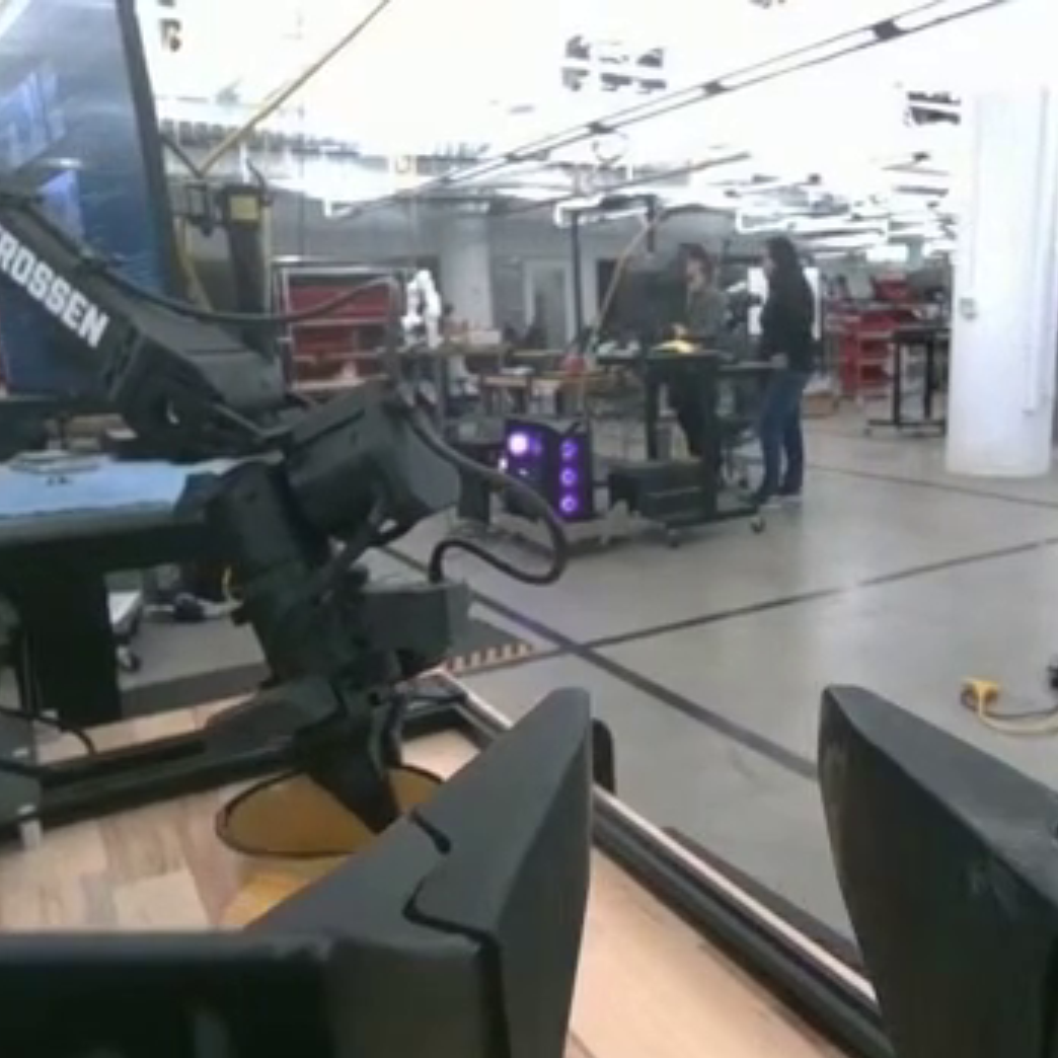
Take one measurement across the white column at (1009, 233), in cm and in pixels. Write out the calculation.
Actual size ≈ 222.5 cm
Edges: (998, 476), (1016, 87)
Apparent size = √((1016 - 998)² + (476 - 87)²) = 389 px
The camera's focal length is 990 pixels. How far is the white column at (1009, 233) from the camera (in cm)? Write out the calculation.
Depth = focal length · actual size / apparent size = 990 · 222.5 / 389 = 566.3 cm
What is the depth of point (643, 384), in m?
5.468
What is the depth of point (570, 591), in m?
4.506
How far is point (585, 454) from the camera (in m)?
5.155
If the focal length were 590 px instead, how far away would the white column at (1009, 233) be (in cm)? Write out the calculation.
Depth = focal length · actual size / apparent size = 590 · 222.5 / 389 = 337.5 cm
